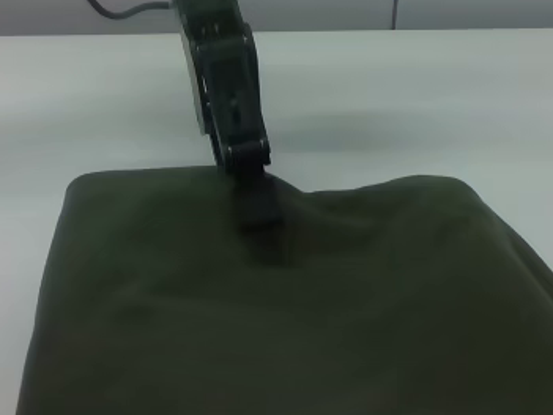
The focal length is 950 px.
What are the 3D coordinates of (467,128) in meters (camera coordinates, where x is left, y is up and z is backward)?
(-0.120, 0.050, -0.600)

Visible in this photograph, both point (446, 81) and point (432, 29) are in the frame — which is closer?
point (446, 81)

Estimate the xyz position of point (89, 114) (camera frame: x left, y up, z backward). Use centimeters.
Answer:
(11.9, 5.9, -60.2)

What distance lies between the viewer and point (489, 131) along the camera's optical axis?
1.962 feet

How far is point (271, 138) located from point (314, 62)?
151 mm

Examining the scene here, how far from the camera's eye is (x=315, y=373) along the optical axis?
14.18 inches

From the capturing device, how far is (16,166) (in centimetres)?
53.1

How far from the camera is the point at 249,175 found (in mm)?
498

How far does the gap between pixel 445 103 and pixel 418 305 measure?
27.0 centimetres

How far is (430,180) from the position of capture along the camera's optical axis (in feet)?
1.68

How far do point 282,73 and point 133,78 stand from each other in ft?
0.35

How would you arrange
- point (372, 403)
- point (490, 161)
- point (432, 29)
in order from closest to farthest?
point (372, 403) → point (490, 161) → point (432, 29)

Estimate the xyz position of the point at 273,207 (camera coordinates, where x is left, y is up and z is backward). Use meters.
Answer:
(0.002, 0.000, -0.469)

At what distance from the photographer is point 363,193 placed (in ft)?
1.62

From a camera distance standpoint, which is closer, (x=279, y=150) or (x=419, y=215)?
(x=419, y=215)

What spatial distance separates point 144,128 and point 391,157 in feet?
0.50

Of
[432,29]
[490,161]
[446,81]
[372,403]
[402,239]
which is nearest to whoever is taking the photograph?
[372,403]

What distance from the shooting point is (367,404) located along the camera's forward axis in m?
0.34

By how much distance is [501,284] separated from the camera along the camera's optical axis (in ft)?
1.36

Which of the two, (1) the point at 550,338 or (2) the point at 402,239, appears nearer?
(1) the point at 550,338

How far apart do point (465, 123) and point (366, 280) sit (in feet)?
0.74

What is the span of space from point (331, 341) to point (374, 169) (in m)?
0.18

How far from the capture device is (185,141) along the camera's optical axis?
57.2 centimetres
